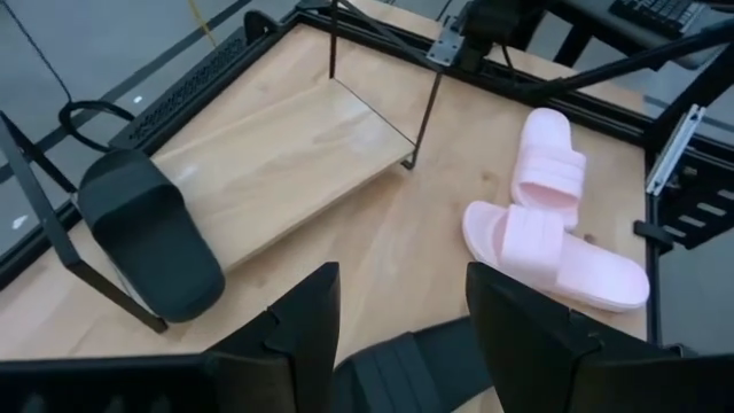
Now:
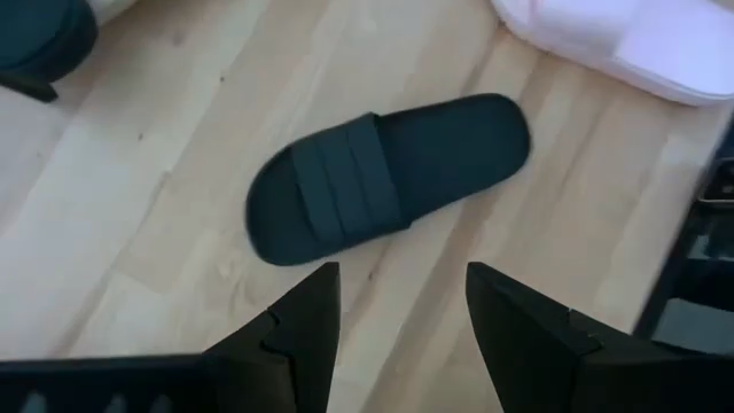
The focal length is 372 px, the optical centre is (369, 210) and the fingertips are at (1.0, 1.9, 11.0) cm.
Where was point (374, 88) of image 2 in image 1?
[401, 314]
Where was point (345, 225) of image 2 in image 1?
out of view
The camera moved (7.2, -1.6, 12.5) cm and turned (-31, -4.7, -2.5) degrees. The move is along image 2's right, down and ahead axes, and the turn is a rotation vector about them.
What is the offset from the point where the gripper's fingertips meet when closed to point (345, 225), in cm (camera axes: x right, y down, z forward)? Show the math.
In image 1: out of view, so can't triangulate
Depth by eye ≈ 27.9 cm
Right of the camera = (x - centre x) · depth / focal length = (345 - 369) · 27.9 / 372 = -1.8 cm
Down from the camera = (y - centre y) · depth / focal length = (225 - 210) · 27.9 / 372 = 1.1 cm
Offset = (right, down, depth) - fingertips = (-1.8, 1.1, 27.9) - (1.0, 1.9, 11.0) = (-2.8, -0.8, 16.9) cm
Would closing now pinch that exact spot? no
